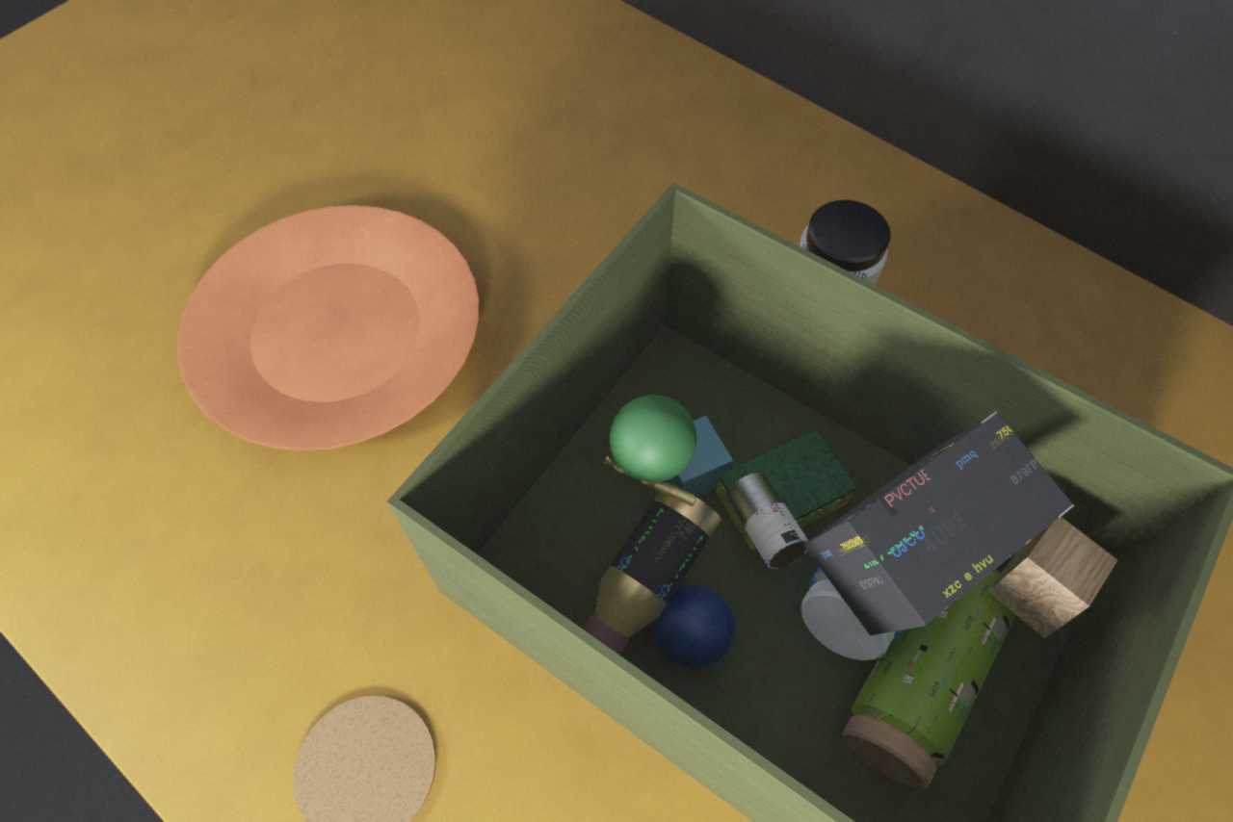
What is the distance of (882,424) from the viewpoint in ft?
2.211

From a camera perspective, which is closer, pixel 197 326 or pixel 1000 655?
pixel 1000 655

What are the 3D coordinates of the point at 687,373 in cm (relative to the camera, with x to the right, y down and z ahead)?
(6.0, -3.1, 73.3)

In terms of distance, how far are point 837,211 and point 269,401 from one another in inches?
18.77

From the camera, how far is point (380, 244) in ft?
2.598

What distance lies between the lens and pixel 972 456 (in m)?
0.492

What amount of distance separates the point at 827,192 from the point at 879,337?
0.289 meters

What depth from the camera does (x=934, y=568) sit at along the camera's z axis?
1.538 feet

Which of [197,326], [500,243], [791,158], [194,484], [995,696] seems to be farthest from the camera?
[791,158]

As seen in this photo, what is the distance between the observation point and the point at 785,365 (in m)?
0.693

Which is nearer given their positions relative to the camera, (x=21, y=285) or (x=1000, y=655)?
(x=1000, y=655)

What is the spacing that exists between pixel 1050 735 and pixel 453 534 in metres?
0.407

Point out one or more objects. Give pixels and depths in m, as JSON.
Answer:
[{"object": "plate", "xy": [327, 327], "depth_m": 0.755}, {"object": "sponge", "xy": [796, 479], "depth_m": 0.651}]

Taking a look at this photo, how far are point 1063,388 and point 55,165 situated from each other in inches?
36.17

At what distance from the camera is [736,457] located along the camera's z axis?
695 mm

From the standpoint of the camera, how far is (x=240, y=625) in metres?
0.632

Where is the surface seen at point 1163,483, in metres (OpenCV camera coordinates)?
(0.342, 0.046, 0.542)

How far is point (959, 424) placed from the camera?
2.027ft
